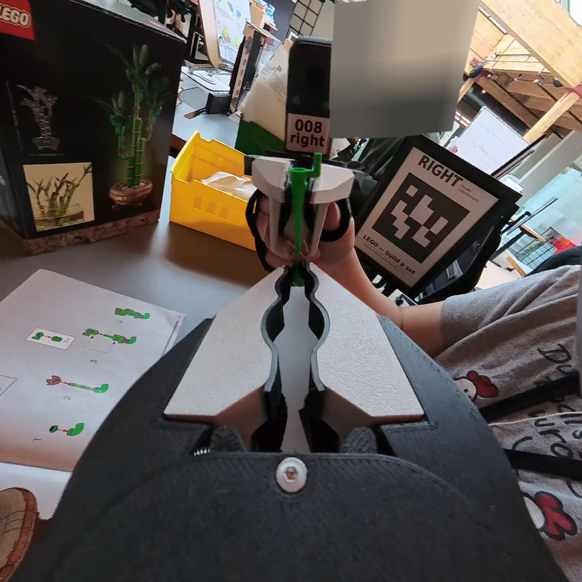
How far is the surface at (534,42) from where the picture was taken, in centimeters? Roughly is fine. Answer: 407
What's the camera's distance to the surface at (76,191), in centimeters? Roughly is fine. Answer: 33
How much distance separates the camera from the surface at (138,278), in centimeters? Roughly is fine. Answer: 39
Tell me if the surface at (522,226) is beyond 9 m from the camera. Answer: no
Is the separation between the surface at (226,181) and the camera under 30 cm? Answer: no
